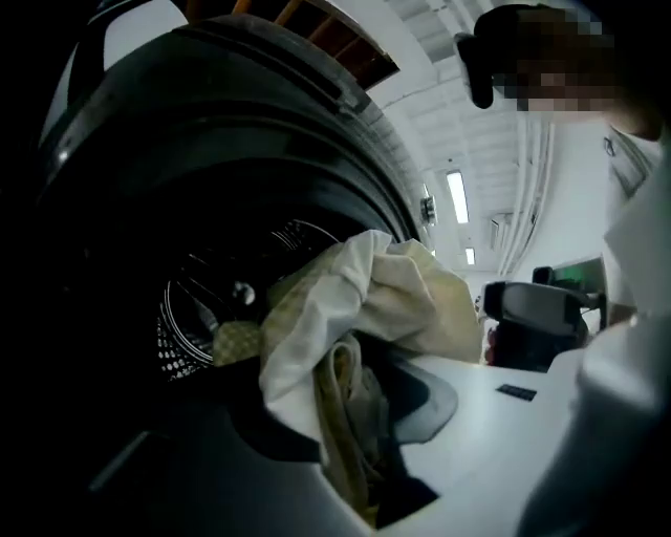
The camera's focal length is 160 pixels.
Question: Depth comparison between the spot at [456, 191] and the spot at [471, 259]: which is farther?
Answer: the spot at [471, 259]

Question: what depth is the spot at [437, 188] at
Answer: 2.03 m

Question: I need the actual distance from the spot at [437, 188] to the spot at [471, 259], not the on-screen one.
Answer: 2.73 m

